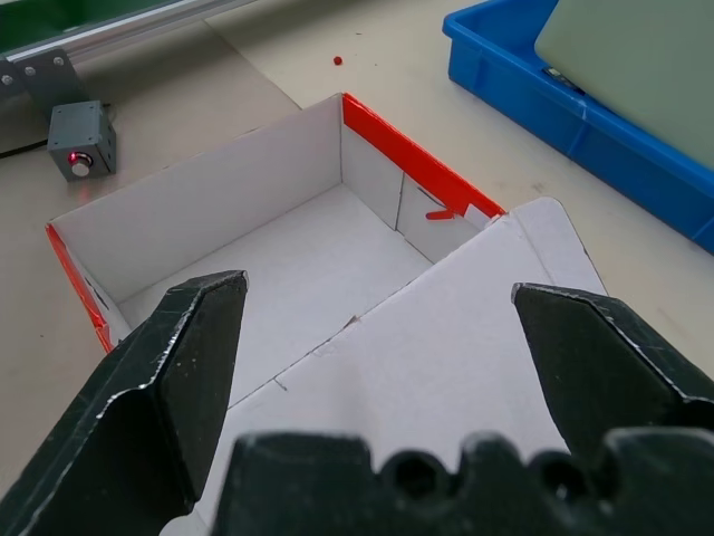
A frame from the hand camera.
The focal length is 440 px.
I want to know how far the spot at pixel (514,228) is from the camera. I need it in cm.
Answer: 22.4
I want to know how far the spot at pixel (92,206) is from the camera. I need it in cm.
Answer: 23.8
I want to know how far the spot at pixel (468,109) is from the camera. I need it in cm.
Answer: 44.1
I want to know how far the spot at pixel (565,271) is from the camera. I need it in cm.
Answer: 22.6
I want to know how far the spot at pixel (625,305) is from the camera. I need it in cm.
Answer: 7.6
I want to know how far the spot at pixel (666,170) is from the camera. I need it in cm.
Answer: 32.9
